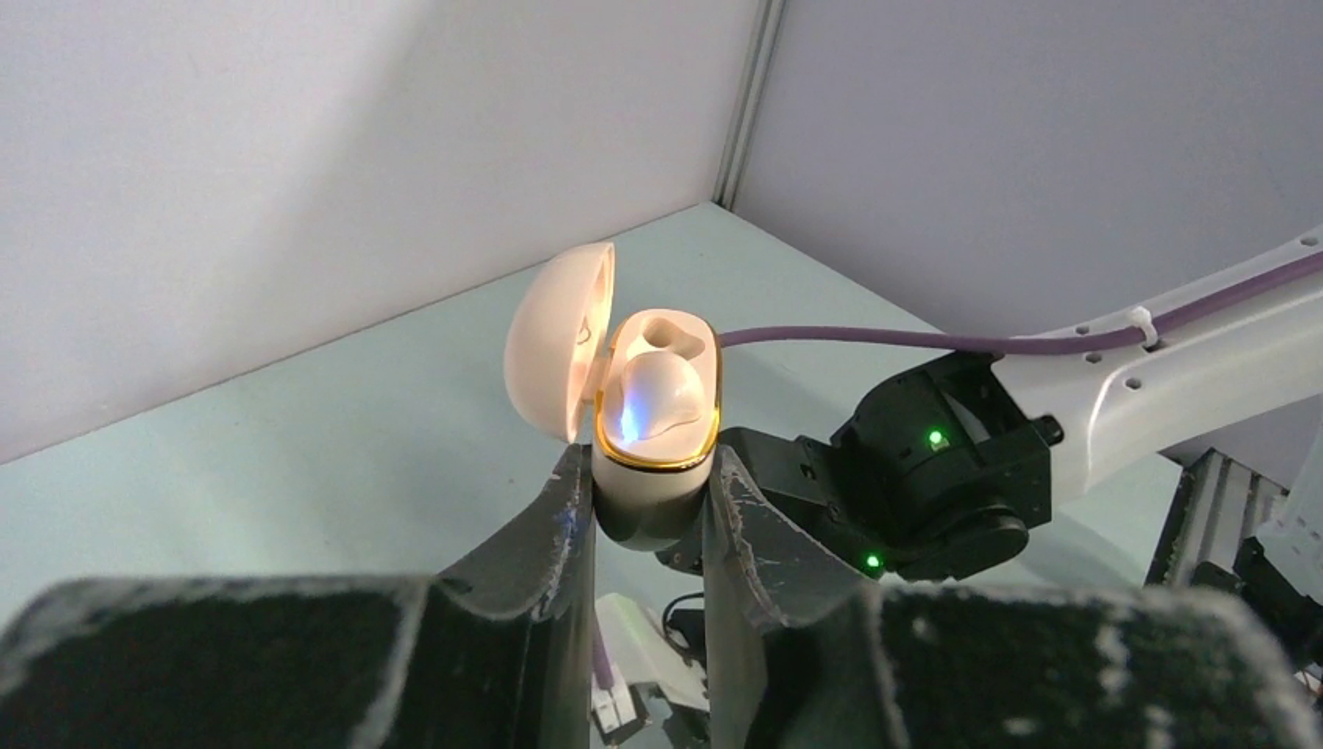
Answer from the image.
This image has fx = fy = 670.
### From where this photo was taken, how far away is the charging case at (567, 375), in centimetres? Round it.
11 centimetres.

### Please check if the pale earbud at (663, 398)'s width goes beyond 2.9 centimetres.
no

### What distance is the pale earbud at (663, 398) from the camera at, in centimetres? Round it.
That's 12 centimetres.

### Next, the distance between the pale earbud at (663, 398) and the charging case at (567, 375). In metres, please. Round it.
Estimated: 0.02 metres.

